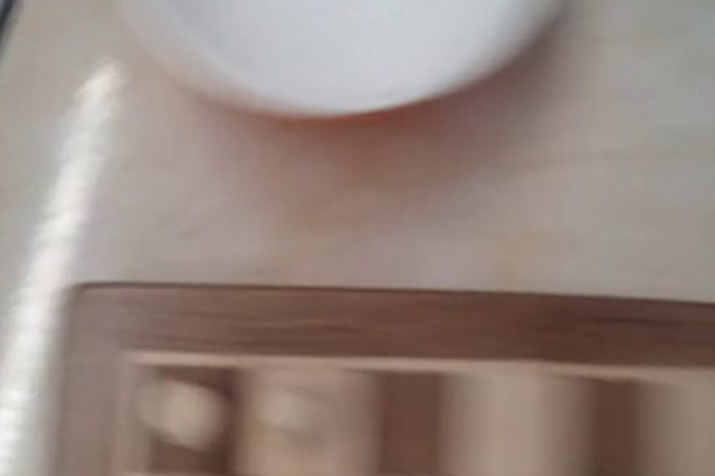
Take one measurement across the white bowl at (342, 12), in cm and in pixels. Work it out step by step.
Actual span ≈ 13.8 cm
Edges: (128, 22), (547, 22)
Span in pixels = 547 − 128 = 419 px
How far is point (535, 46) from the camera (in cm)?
27.0
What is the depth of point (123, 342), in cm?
22.8
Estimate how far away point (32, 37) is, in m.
0.265
